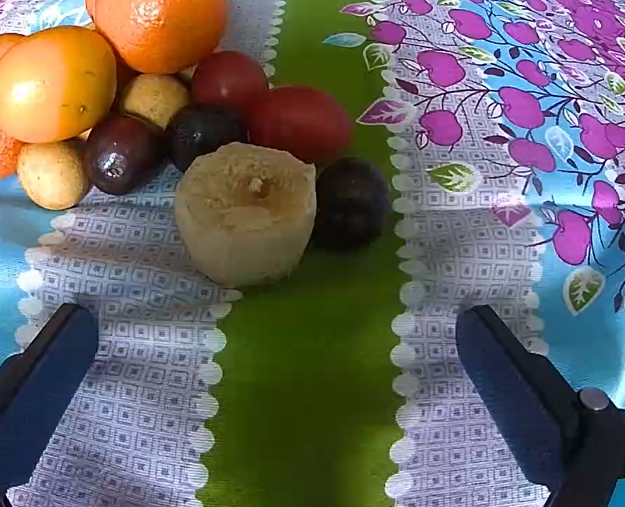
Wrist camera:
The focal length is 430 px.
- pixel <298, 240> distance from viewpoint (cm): 10.6
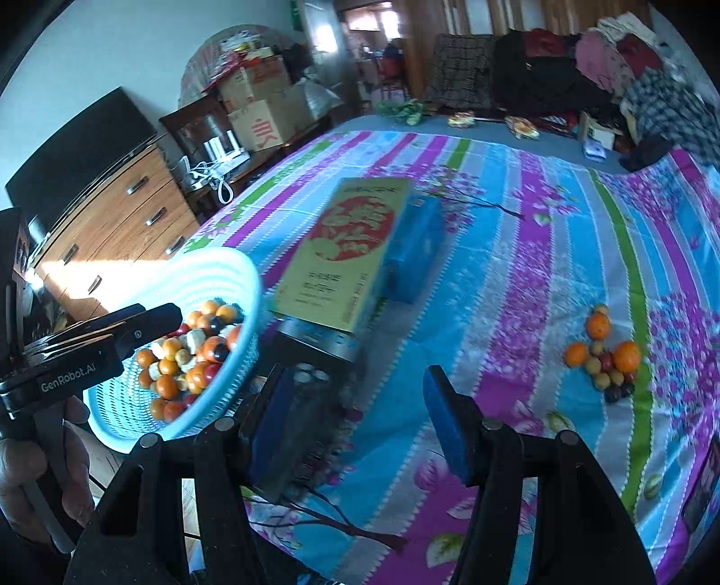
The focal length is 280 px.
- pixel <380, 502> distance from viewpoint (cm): 23.5
